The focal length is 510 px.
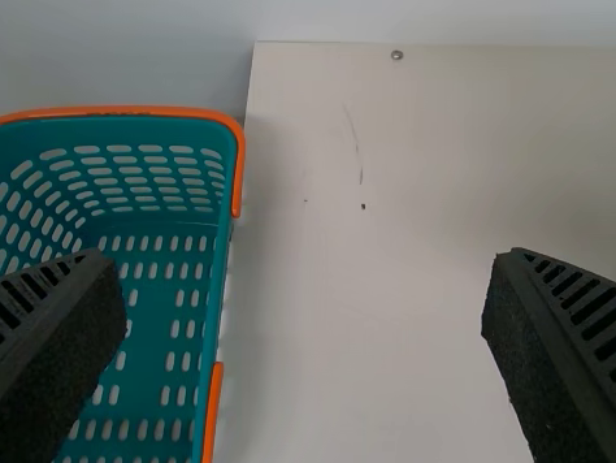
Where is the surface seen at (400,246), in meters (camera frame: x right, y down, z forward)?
(0.089, 0.014, 0.478)

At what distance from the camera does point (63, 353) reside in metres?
0.093

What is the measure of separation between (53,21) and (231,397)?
47.1 centimetres

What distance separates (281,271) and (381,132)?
0.611ft

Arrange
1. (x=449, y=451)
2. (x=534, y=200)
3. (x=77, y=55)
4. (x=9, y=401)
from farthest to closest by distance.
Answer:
(x=77, y=55) → (x=534, y=200) → (x=449, y=451) → (x=9, y=401)

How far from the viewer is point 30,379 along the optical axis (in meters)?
0.083

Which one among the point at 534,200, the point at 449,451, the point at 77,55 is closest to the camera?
the point at 449,451

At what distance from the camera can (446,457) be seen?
39.7cm

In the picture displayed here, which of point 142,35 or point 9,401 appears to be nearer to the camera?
point 9,401

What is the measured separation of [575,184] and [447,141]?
0.446 ft

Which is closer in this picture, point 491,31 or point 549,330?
point 549,330

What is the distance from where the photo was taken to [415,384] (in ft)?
1.387

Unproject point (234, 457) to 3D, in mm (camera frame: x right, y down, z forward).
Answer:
(-57, 177, 406)

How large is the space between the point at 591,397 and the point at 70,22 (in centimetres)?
66.0

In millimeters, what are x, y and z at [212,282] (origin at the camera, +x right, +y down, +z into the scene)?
(-75, 40, 406)

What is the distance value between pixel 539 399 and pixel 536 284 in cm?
2.2

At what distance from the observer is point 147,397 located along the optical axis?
1.774ft

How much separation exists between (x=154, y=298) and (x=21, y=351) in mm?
535

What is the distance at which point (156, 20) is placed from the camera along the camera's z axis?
0.580m

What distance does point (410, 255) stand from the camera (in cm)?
47.3

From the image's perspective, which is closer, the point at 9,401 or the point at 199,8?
the point at 9,401

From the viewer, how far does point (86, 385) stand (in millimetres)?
103

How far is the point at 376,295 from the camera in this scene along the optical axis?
45.8 centimetres
